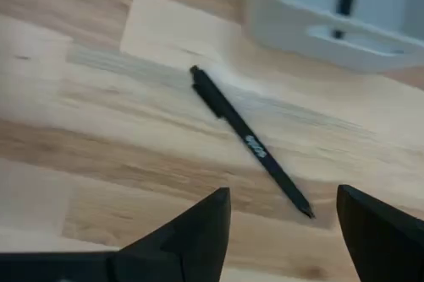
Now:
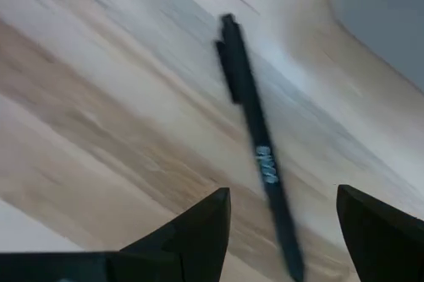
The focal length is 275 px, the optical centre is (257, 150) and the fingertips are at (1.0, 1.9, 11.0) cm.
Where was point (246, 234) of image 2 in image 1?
[259, 198]
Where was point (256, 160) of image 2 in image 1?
[248, 146]
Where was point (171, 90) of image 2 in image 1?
[178, 127]
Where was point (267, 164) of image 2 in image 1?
[255, 145]
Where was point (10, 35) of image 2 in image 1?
[64, 134]
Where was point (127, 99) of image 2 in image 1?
[153, 143]
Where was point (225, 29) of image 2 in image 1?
[195, 75]
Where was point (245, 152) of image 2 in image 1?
[241, 145]
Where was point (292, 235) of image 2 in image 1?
[294, 188]
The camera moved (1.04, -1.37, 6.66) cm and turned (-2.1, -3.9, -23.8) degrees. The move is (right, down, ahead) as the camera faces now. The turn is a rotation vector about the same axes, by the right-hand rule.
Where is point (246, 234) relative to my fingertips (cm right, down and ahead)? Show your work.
In image 1: (259, 198)
Lens distortion: small
Without the rotation = (259, 198) rotated by (2.1, 3.9, 23.8) degrees = (260, 189)
Disparity in y = 189 − 234 = -45 px
Pixels from centre = 189 − 150 = 39 px
Depth = (focal length × move down − pixels from centre × move ahead) / disparity = (275 × (-1.37) − 39 × 6.66) / (-45) = (-376.75 − 259.74) / (-45) = -636.49 / (-45) = 14.1 cm
Right of the camera = (x − centre x) × depth / focal length = (246 − 257) × 14.1 / 275 = -0.6 cm
Down from the camera = (y − centre y) × depth / focal length = (234 − 150) × 14.1 / 275 = 4.3 cm
From the fingertips = (right, down, depth) − fingertips = (-0.6, 4.3, 14.1) − (1.0, 1.9, 11.0) = (-1.6, 2.4, 3.1) cm
Between the fingers? no
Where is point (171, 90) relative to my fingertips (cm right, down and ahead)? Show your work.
In image 1: (178, 127)
Lens distortion: small
Without the rotation = (178, 127) rotated by (2.1, 3.9, 23.8) degrees = (215, 92)
Disparity in x = 215 − 171 = 44 px
Pixels from centre = 215 − 257 = -42 px
Depth = (focal length × move right − pixels from centre × move ahead) / disparity = (275 × 1.04 − (-42) × 6.66) / 44 = (286 − (-279.72)) / 44 = 565.72 / 44 = 12.9 cm
Right of the camera = (x − centre x) × depth / focal length = (171 − 257) × 12.9 / 275 = -4.0 cm
Down from the camera = (y − centre y) × depth / focal length = (90 − 150) × 12.9 / 275 = -2.8 cm
From the fingertips = (right, down, depth) − fingertips = (-4.0, -2.8, 12.9) − (1.0, 1.9, 11.0) = (-5.0, -4.7, 1.9) cm
Between the fingers? no
